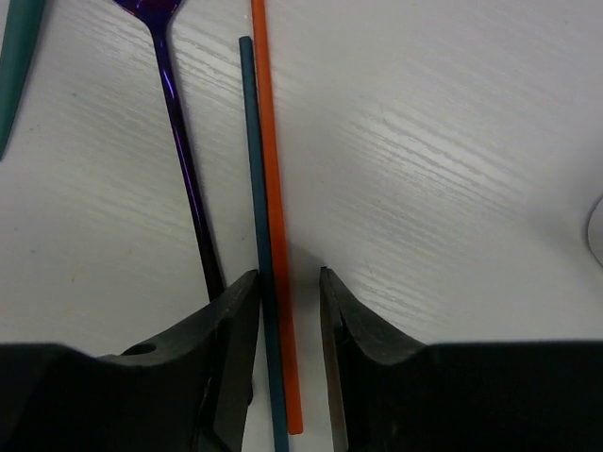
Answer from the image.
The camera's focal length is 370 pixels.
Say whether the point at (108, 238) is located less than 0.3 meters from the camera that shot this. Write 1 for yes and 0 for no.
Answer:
1
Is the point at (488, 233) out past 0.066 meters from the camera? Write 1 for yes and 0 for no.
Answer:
1
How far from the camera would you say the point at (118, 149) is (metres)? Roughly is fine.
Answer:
0.14 meters
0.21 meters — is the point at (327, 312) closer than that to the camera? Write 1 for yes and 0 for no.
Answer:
1
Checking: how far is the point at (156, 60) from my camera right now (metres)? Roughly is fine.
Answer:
0.13 meters
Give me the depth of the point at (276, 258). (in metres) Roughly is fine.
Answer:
0.15 meters
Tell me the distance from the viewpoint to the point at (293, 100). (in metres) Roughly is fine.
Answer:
0.13 meters
